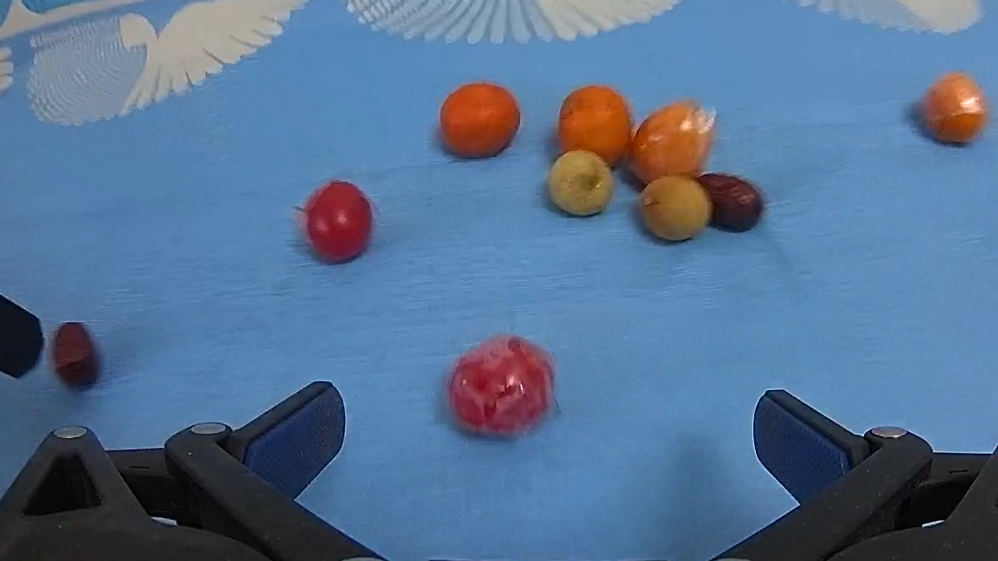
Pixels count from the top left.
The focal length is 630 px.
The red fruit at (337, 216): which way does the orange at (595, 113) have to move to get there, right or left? left
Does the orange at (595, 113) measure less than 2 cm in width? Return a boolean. false
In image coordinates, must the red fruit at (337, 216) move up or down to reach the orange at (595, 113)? up
